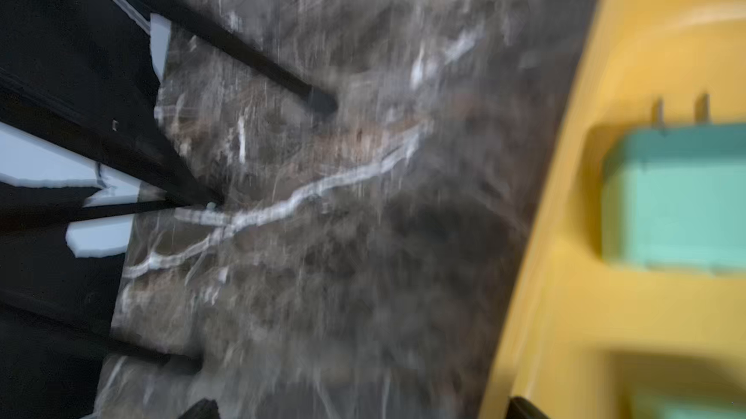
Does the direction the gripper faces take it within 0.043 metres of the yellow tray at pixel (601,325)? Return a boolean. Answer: false
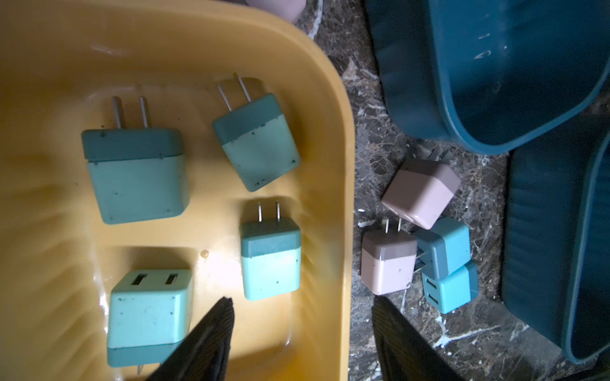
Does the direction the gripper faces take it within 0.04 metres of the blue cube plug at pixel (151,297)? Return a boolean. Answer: false
